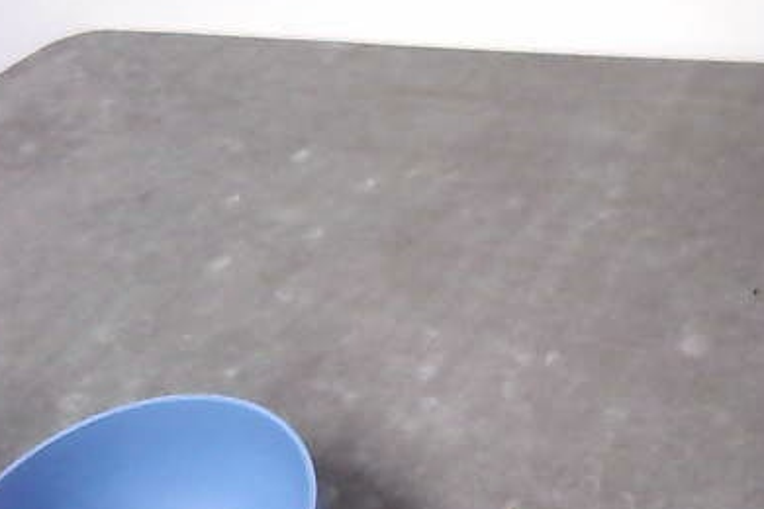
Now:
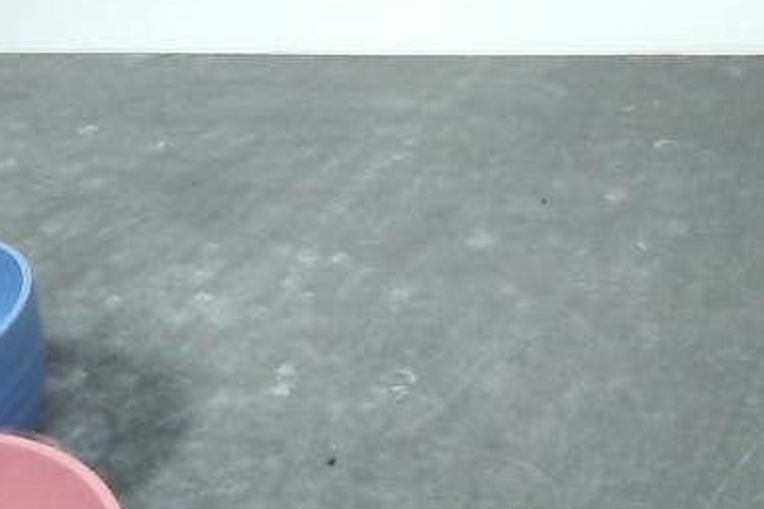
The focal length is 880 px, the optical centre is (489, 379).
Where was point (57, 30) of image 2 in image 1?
[258, 16]
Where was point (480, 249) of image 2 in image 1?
[692, 359]
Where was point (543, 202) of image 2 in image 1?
[756, 294]
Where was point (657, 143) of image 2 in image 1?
out of view
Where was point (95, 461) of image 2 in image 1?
out of view
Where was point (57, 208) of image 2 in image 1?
[286, 267]
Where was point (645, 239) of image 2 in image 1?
out of view
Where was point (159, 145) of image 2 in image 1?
[369, 184]
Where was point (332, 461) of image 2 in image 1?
out of view
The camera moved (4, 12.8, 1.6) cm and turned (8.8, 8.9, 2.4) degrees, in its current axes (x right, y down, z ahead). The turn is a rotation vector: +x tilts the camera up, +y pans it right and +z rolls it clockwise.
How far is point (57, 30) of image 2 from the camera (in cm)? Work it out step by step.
Same point in image 1: (258, 16)
Lens distortion: small
Corrected for the turn = (258, 16) rotated by (-8.8, -8.9, -2.4) degrees = (107, 164)
Parallax in y = 164 − 30 = 134 px
Pixels from centre = 164 − 379 = -215 px
Depth = (focal length × move down − pixels from centre × move ahead) / parallax = (880 × 12.8 − (-215) × 1.6) / 134 = (11264 − (-344)) / 134 = 11608 / 134 = 86.6 cm
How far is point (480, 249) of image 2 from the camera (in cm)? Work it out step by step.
Same point in image 1: (692, 359)
Lens distortion: small
Corrected for the turn = (692, 359) rotated by (-8.8, -8.9, -2.4) degrees = (555, 488)
Parallax in y = 488 − 249 = 239 px
Pixels from centre = 488 − 379 = 109 px
Depth = (focal length × move down − pixels from centre × move ahead) / parallax = (880 × 12.8 − 109 × 1.6) / 239 = (11264 − 174.4) / 239 = 11089.6 / 239 = 46.4 cm
